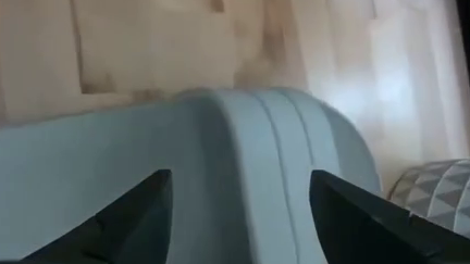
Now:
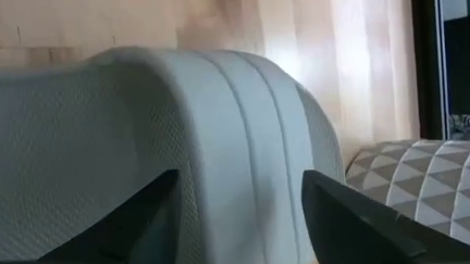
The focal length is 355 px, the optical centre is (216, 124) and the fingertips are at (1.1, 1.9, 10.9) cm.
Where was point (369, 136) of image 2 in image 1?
[417, 156]
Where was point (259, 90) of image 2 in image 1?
[291, 117]
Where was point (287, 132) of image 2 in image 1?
[314, 143]
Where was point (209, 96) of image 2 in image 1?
[252, 122]
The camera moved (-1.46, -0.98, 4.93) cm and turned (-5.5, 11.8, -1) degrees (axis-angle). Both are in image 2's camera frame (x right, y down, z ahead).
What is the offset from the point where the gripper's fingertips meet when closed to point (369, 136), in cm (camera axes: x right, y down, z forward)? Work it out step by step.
Match in image 1: (417, 156)
Lens distortion: small
Corrected for the turn = (417, 156) rotated by (5.5, -11.8, 1) degrees = (329, 123)
Shift in x = 329 - 369 = -40 px
Pixels from centre = 329 - 216 = 113 px
Depth = (focal length × move right - pixels from centre × move ahead) / shift = (355 × (-1.46) - 113 × 4.93) / (-40) = (-518.3 - 557.09) / (-40) = -1075.39 / (-40) = 26.9 cm
Right of the camera = (x - centre x) × depth / focal length = (369 - 216) × 26.9 / 355 = 11.6 cm
Down from the camera = (y - centre y) × depth / focal length = (136 - 124) × 26.9 / 355 = 0.9 cm
Offset = (right, down, depth) - fingertips = (11.6, 0.9, 26.9) - (1.1, 1.9, 10.9) = (10.5, -1.0, 16.0) cm
Would closing now pinch that exact spot? no
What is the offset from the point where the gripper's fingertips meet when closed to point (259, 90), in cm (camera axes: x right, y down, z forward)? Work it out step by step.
Match in image 1: (291, 117)
Lens distortion: small
Corrected for the turn = (291, 117) rotated by (5.5, -11.8, 1) degrees = (217, 84)
Shift in x = 217 - 259 = -42 px
Pixels from centre = 217 - 216 = 1 px
Depth = (focal length × move right - pixels from centre × move ahead) / shift = (355 × (-1.46) - 1 × 4.93) / (-42) = (-518.3 - 4.93) / (-42) = -523.23 / (-42) = 12.5 cm
Right of the camera = (x - centre x) × depth / focal length = (259 - 216) × 12.5 / 355 = 1.5 cm
Down from the camera = (y - centre y) × depth / focal length = (90 - 124) × 12.5 / 355 = -1.2 cm
Offset = (right, down, depth) - fingertips = (1.5, -1.2, 12.5) - (1.1, 1.9, 10.9) = (0.4, -3.1, 1.6) cm
Would closing now pinch that exact spot? no
